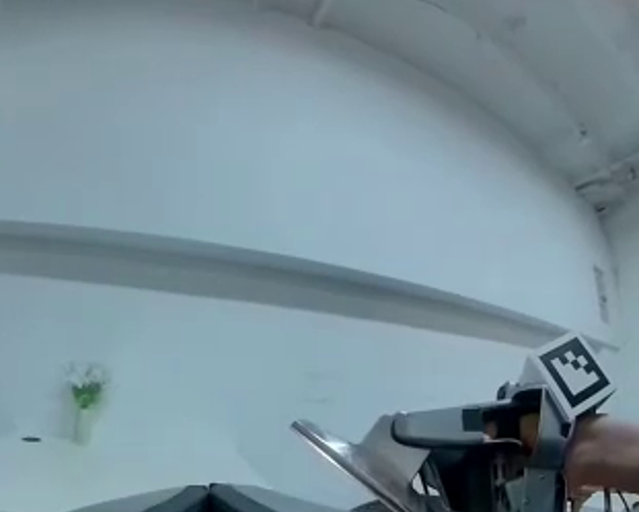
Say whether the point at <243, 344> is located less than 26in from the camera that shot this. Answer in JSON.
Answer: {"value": false}
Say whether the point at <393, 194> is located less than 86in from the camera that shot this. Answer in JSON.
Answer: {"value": true}
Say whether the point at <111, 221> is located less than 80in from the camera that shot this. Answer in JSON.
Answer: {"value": true}
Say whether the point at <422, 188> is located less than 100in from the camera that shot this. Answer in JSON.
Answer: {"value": true}
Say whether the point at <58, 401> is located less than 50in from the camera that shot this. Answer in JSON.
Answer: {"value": true}
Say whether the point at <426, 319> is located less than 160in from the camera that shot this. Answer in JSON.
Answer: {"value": true}
